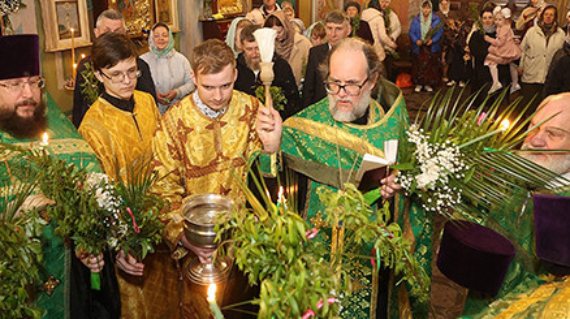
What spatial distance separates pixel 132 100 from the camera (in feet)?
12.5

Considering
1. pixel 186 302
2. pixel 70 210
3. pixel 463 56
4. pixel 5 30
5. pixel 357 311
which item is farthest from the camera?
pixel 463 56

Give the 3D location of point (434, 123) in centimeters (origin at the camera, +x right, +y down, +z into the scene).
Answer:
(75, -18, 269)

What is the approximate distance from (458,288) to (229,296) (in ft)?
8.16

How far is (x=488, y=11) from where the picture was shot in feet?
40.2

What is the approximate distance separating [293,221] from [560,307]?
79 cm

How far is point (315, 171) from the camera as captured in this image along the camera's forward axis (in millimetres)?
3294

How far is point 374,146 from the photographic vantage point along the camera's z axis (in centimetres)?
322

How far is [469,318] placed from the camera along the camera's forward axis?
5.75 feet

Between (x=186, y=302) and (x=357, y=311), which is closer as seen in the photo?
(x=357, y=311)

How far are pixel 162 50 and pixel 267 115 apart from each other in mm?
4008

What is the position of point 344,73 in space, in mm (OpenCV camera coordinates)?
(338, -491, 3056)

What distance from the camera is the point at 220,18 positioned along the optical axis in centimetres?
1150

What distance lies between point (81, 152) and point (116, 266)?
0.71 metres

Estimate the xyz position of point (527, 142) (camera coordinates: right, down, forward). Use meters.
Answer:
(1.18, -0.08, 2.61)

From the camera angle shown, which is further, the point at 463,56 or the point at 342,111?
the point at 463,56

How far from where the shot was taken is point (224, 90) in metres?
3.44

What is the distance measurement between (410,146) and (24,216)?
1703 millimetres

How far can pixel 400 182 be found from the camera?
2492 millimetres

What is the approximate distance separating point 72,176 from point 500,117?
6.71 ft

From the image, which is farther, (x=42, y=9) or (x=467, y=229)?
(x=42, y=9)

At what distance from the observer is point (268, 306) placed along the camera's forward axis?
1.17 meters

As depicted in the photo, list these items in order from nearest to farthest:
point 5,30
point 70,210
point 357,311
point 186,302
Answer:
point 70,210 → point 357,311 → point 186,302 → point 5,30
